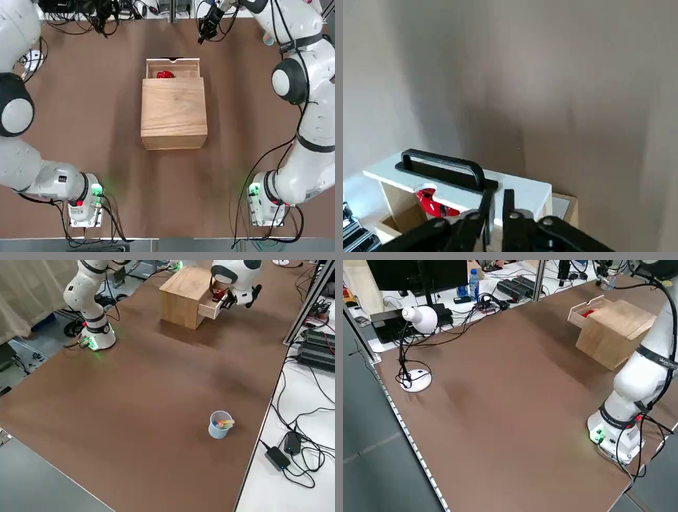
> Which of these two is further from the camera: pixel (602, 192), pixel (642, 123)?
Pixel (602, 192).
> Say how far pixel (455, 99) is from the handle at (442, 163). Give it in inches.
7.6 inches.
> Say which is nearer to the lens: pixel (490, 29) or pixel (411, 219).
Pixel (490, 29).
